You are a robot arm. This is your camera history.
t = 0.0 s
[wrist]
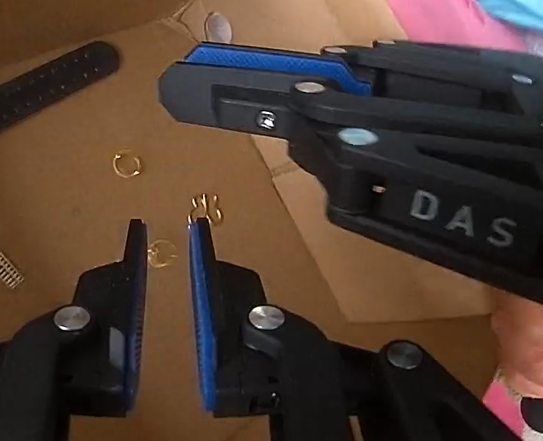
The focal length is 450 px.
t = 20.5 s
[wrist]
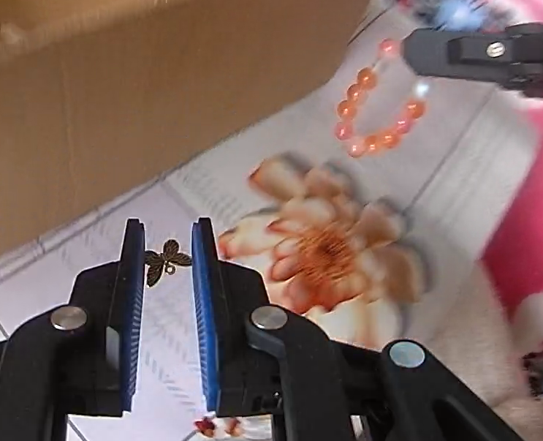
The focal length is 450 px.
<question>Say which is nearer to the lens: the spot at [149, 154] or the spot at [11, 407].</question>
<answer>spot at [11, 407]</answer>
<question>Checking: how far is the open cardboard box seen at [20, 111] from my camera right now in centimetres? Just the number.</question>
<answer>10.3</answer>
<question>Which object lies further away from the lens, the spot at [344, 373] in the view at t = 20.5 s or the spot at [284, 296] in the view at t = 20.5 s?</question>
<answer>spot at [284, 296] in the view at t = 20.5 s</answer>
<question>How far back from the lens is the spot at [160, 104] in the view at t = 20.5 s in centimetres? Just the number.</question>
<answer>15.4</answer>
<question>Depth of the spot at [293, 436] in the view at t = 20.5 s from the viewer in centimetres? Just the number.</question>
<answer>6.0</answer>
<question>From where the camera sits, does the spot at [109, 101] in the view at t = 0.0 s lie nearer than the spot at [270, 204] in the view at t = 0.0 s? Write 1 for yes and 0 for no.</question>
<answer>1</answer>
